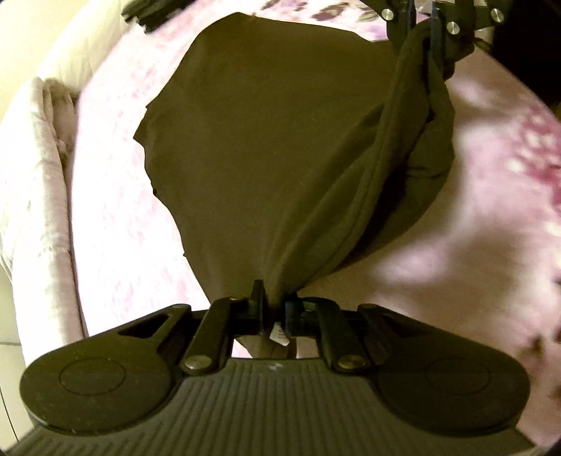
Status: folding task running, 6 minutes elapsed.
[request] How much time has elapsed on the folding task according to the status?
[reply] 6 minutes
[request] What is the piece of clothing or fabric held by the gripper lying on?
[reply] A pink patterned sheet or blanket
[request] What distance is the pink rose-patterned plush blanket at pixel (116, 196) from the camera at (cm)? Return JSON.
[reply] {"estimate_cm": 46.2}
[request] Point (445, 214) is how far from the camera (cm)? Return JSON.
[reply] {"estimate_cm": 19.5}
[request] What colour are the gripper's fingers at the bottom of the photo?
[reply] The gripper's fingers are black.
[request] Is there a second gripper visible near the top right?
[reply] Yes, part of another dark gripper can be seen near the top right.
